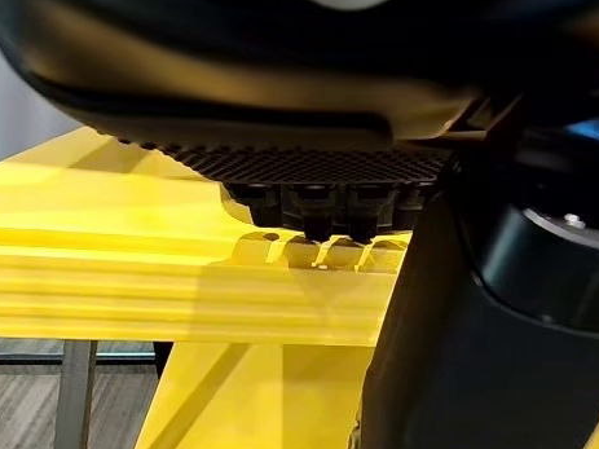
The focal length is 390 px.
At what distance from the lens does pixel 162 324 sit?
0.177m

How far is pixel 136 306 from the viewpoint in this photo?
17.5cm

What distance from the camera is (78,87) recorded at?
52mm

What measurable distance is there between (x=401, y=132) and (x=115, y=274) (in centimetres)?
14.8

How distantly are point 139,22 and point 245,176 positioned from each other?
4.7cm

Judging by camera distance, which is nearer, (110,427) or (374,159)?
(374,159)

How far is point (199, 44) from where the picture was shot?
4.6cm

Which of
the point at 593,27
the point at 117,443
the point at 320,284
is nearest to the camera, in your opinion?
the point at 593,27

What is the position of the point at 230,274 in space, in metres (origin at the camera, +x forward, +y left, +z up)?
(0.162, 0.027, -0.021)

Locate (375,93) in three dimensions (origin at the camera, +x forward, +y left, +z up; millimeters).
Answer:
(49, -10, 16)

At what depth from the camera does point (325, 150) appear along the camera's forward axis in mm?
66

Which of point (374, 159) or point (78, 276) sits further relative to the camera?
point (78, 276)

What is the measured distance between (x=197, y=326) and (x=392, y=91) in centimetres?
15.1

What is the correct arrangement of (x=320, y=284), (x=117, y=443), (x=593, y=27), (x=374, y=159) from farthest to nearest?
1. (x=117, y=443)
2. (x=320, y=284)
3. (x=374, y=159)
4. (x=593, y=27)

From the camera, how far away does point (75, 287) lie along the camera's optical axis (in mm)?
173

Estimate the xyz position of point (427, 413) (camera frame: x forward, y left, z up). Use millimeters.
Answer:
(49, -17, -25)

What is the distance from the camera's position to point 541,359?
0.040m

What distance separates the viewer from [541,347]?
4.0cm

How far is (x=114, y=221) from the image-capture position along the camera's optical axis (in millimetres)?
190

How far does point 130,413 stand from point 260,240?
2.794ft

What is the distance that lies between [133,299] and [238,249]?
4.9 centimetres

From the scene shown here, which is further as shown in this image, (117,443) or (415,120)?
(117,443)

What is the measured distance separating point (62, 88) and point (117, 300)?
0.139 meters
